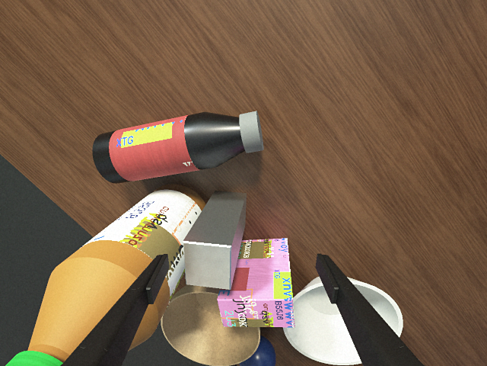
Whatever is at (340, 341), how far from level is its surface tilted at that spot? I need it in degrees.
55 degrees
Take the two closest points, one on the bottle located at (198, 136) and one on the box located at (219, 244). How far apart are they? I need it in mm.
28 mm
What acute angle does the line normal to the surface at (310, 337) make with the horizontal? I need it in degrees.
35 degrees
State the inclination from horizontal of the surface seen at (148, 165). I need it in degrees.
22 degrees
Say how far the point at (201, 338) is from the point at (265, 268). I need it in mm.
140 mm
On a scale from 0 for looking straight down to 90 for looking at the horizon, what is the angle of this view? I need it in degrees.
21 degrees
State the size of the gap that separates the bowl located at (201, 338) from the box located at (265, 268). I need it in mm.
4 mm
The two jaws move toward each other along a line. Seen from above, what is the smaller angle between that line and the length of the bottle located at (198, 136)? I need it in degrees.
11 degrees
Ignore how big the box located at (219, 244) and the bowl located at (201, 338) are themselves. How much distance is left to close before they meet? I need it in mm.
47 mm
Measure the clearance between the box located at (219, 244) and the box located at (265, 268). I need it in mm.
18 mm
